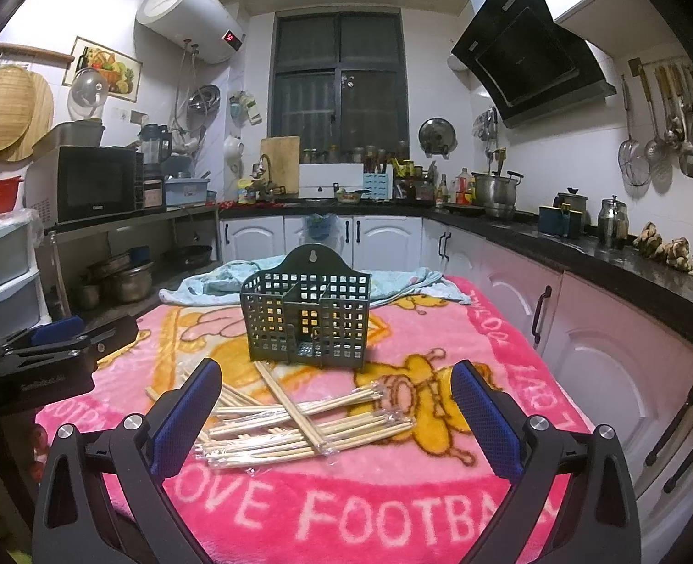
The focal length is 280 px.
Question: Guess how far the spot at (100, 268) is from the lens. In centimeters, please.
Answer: Roughly 84.6 cm from the viewpoint.

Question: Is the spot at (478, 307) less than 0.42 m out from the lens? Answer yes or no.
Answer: no

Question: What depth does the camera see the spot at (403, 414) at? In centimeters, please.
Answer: Estimated at 29.5 cm.

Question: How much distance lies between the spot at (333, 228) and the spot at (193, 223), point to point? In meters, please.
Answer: I'd say 0.917 m.

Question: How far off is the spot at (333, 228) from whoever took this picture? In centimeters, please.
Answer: Looks like 161.8 cm.

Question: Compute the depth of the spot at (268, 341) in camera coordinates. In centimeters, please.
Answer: About 38.8 cm from the camera.

